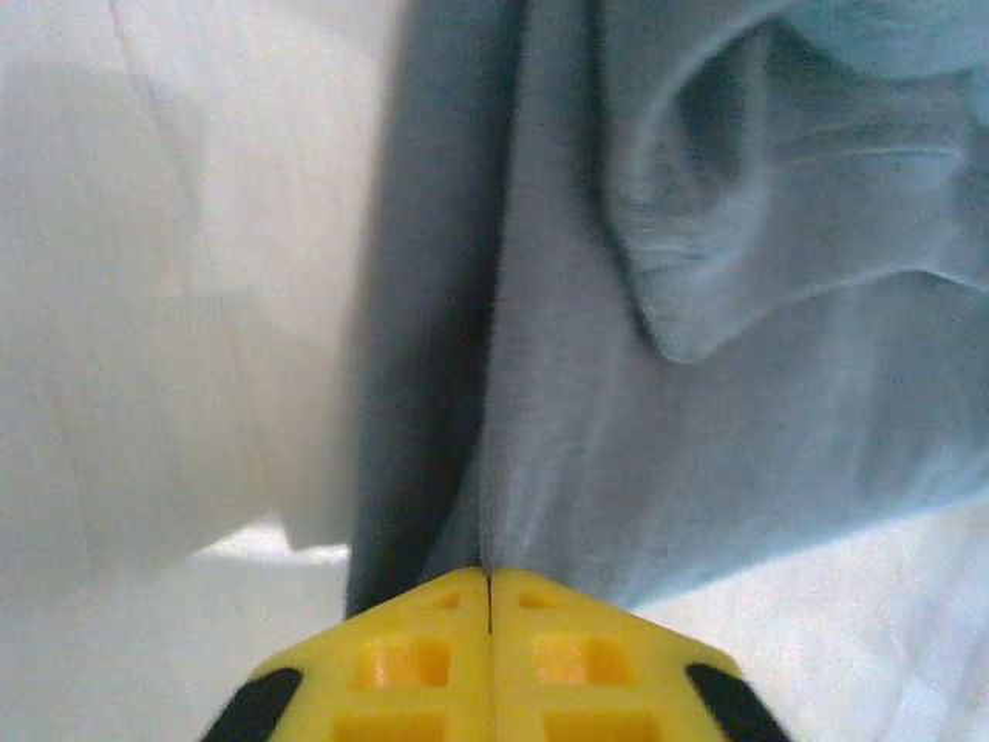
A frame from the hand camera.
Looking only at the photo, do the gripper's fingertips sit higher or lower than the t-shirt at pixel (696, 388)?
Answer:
The gripper's fingertips are lower in the photo.
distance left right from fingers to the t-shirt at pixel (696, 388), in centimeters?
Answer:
Should be 5.0 cm to the right.
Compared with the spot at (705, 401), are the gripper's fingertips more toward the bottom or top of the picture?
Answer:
The gripper's fingertips are nearer the bottom of the picture than the spot at (705, 401).
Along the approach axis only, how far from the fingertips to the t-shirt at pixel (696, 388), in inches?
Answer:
2.4 in in the pointing direction.
